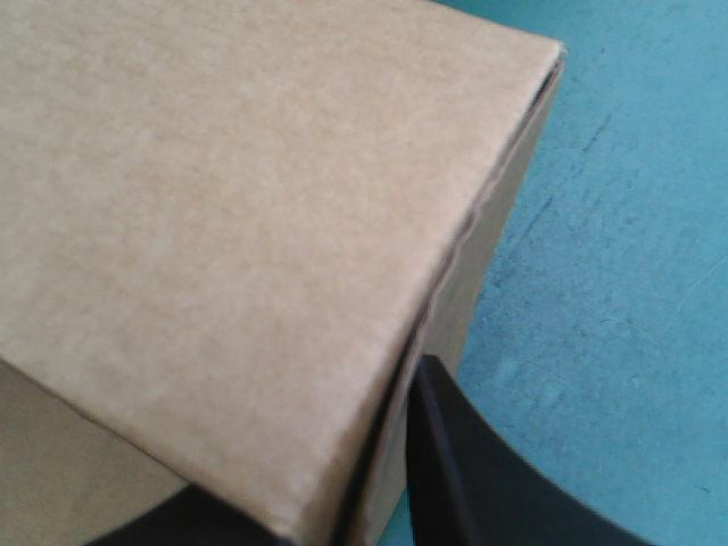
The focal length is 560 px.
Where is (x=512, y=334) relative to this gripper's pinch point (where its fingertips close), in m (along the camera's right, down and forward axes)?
(0.067, 0.008, 0.136)

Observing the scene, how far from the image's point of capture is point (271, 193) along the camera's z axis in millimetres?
93

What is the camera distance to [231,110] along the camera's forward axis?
0.332 feet

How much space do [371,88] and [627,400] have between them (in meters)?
0.202

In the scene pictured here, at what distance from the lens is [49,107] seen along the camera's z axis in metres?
0.099

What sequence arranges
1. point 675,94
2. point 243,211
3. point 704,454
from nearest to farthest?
1. point 243,211
2. point 704,454
3. point 675,94

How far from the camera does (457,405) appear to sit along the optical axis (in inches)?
3.76

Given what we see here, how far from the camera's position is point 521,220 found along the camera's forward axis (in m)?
0.273

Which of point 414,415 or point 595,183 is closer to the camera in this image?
point 414,415

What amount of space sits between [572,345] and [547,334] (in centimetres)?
1.1

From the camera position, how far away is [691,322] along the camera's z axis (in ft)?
0.819

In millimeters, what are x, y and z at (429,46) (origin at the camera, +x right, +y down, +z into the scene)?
(13, -40, 113)

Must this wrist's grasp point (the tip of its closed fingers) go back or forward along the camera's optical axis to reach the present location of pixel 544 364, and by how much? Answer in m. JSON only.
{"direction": "forward", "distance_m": 0.131}

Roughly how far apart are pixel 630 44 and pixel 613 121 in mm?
45

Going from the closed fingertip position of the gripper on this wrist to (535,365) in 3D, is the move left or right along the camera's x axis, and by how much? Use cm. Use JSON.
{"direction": "right", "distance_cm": 7.6}

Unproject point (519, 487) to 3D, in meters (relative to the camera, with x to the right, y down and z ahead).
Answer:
(0.020, 0.031, 0.073)

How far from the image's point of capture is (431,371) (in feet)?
0.357

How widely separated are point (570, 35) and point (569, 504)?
11.11 inches

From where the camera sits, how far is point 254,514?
2.52 inches

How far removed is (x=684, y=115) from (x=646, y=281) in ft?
0.284

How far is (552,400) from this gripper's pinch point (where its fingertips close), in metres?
0.154

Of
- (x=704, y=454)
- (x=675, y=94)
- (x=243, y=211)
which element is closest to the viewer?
(x=243, y=211)

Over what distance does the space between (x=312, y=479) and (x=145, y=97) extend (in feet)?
0.235

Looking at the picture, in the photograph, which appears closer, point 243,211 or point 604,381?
point 243,211

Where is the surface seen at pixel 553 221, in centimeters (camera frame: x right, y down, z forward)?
(9.2, -1.2, 27.1)

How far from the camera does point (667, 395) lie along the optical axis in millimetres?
243
